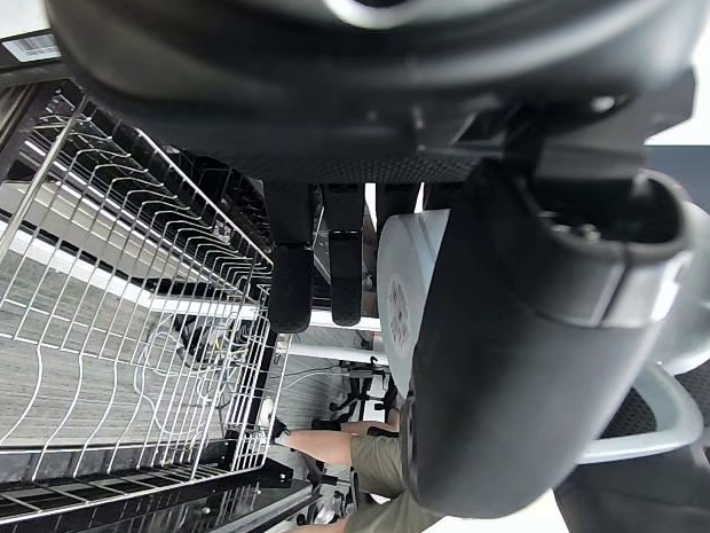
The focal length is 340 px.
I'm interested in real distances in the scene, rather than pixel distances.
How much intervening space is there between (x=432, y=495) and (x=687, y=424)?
4.68 inches

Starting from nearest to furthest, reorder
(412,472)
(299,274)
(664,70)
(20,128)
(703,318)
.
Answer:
1. (664,70)
2. (412,472)
3. (299,274)
4. (703,318)
5. (20,128)

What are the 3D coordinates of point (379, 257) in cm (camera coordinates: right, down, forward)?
(1.0, -0.4, 13.2)

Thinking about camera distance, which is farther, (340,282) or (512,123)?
(340,282)

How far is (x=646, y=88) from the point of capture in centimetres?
4.2

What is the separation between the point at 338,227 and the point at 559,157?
10.8 cm

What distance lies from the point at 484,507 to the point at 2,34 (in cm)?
36.6

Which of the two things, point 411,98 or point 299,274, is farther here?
point 299,274

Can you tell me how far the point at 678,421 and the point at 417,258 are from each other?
0.391ft

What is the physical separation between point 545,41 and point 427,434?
6.3 cm

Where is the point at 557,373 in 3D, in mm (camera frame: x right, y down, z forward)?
(28, 15, 46)

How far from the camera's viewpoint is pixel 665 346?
6.46 inches

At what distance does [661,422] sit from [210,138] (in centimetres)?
16.8

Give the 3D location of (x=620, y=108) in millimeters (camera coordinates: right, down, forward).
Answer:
(34, -20, 43)

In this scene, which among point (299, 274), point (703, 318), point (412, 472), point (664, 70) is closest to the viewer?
point (664, 70)

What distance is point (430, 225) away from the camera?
0.347 ft

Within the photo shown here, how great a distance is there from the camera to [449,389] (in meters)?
0.056

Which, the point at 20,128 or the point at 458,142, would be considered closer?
the point at 458,142

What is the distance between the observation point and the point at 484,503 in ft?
0.212

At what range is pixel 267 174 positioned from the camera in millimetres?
71

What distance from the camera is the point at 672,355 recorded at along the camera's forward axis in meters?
0.163

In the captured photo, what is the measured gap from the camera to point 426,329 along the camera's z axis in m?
0.062

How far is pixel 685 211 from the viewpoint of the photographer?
0.144 feet
